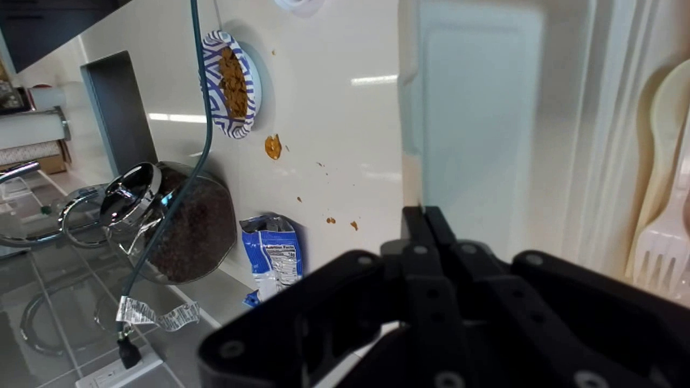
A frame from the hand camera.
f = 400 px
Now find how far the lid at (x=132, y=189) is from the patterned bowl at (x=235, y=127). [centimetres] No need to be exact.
24 centimetres
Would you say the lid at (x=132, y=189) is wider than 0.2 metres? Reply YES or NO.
NO
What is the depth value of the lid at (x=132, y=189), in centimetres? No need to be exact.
69 centimetres
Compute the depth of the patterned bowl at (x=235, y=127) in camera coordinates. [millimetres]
600 millimetres
